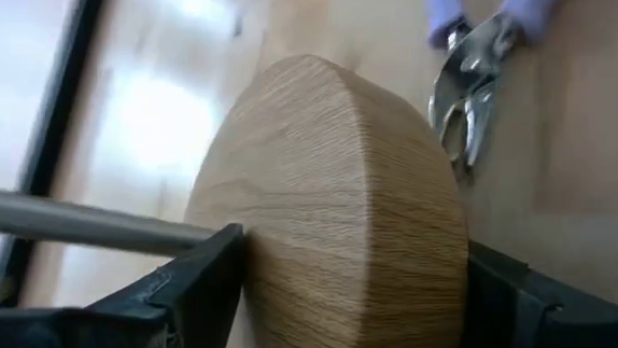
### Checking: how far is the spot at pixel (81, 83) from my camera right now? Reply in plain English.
It's 0.335 meters away.

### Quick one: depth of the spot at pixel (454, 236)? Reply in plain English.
It's roughly 0.080 meters from the lens.

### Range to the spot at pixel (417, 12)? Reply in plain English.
Estimated at 0.172 meters.

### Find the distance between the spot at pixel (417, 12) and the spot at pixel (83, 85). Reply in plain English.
They're about 0.312 meters apart.

